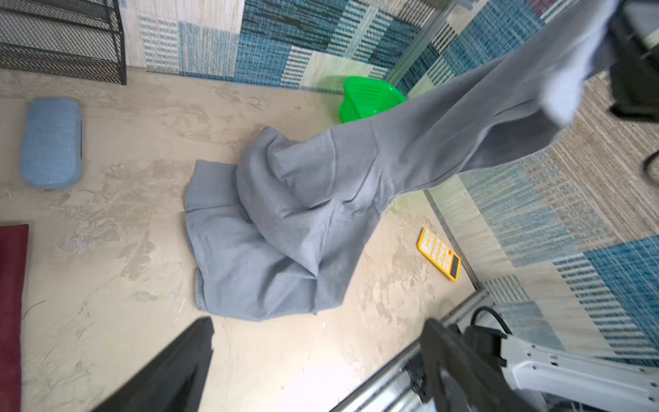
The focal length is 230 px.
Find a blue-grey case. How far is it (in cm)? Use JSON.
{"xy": [51, 142], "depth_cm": 35.2}
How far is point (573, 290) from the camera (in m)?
0.551
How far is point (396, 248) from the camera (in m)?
0.614
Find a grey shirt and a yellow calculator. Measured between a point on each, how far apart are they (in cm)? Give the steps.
Grey shirt: pixel (285, 220), depth ≈ 38.7 cm
Yellow calculator: pixel (440, 255), depth ≈ 66.1 cm
Difference in the image plane ≈ 42.5 cm
Depth difference = 66.1 - 38.7 = 27.4 cm
Total distance = sqrt(difference in the image plane^2 + depth difference^2) = sqrt(42.5^2 + 27.4^2) = 50.6 cm
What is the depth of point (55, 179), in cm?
34.1
